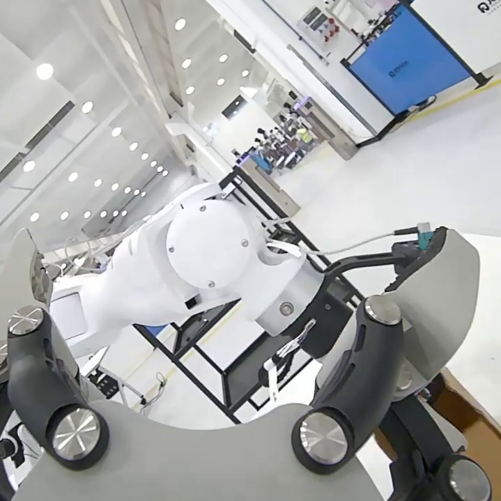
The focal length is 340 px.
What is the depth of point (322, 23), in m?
3.81
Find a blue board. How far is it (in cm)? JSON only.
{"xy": [405, 67], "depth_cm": 341.3}
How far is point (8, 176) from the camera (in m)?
4.94
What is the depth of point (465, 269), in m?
0.08
